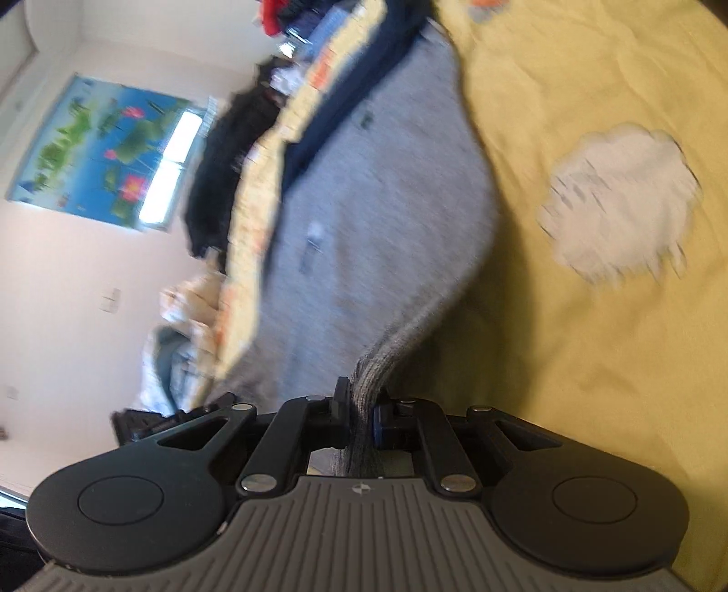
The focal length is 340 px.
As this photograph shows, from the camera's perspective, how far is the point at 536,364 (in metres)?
0.124

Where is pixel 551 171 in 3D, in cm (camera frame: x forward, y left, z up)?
(13.3, -9.1, 6.3)

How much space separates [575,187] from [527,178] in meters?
0.030

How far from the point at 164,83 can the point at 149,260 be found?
1.644 metres

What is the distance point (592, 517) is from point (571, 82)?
0.615 ft

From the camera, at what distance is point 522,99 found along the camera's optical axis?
6.04 inches

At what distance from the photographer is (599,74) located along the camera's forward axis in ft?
0.349

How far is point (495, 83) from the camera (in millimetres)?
174

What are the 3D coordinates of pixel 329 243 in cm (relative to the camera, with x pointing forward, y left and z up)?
(33.6, 3.0, 6.1)

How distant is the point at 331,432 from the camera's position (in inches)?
3.64

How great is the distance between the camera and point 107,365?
1.854m

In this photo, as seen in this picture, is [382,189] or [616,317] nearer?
[616,317]

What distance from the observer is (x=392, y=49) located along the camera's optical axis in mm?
298

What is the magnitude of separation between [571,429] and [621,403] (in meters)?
0.022

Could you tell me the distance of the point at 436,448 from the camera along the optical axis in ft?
0.229

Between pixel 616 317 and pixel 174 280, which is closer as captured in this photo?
pixel 616 317

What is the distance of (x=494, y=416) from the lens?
0.086 m

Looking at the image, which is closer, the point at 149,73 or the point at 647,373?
the point at 647,373

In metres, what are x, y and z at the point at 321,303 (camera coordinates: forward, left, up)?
(0.315, 0.036, 0.002)

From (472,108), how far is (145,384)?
111.3 centimetres

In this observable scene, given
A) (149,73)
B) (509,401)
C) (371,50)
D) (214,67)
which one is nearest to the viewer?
(509,401)

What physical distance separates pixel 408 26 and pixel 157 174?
2.550 m

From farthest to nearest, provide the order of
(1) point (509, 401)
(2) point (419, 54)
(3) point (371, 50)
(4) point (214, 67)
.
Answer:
1. (4) point (214, 67)
2. (3) point (371, 50)
3. (2) point (419, 54)
4. (1) point (509, 401)
